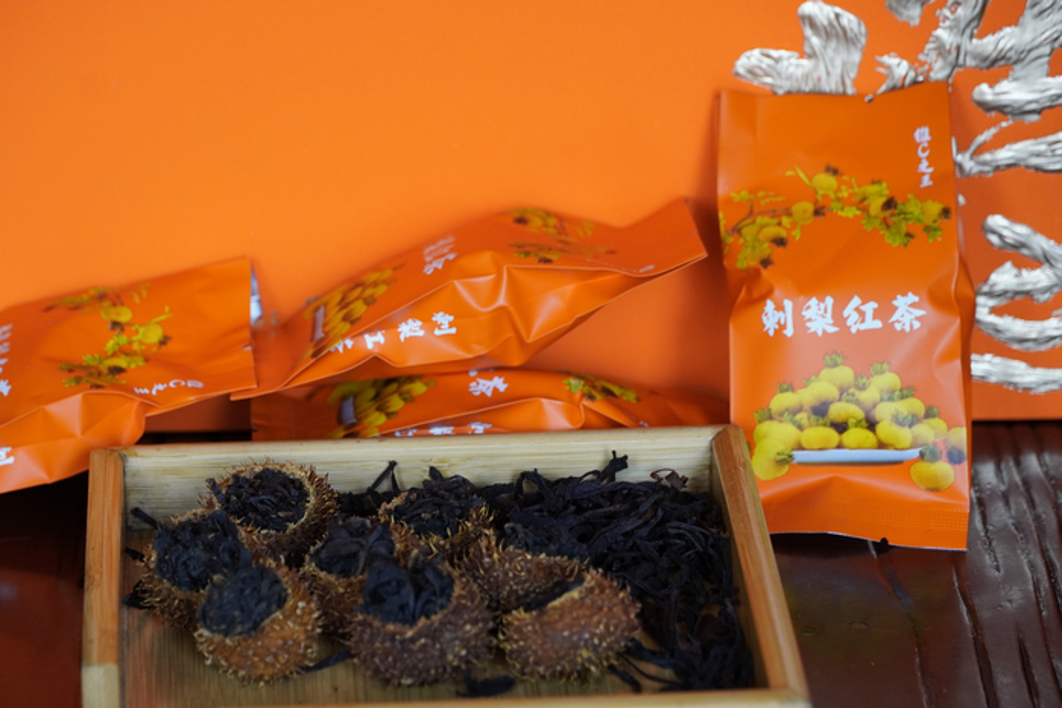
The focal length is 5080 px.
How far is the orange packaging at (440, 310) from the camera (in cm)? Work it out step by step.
Endpoints: (236, 396), (692, 215)
Real size ≈ 12.0 cm
Size in pixels = sqrt((692 - 236)^2 + (396 - 215)^2) = 491 px
Depth = focal length * real size / size in pixels = 5080 * 12.0 / 491 = 124.2 cm
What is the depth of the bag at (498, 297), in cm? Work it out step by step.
Endpoints: (233, 397), (683, 206)
Real size ≈ 12.0 cm
Size in pixels = sqrt((683 - 233)^2 + (397 - 206)^2) = 489 px
Depth = focal length * real size / size in pixels = 5080 * 12.0 / 489 = 124.7 cm
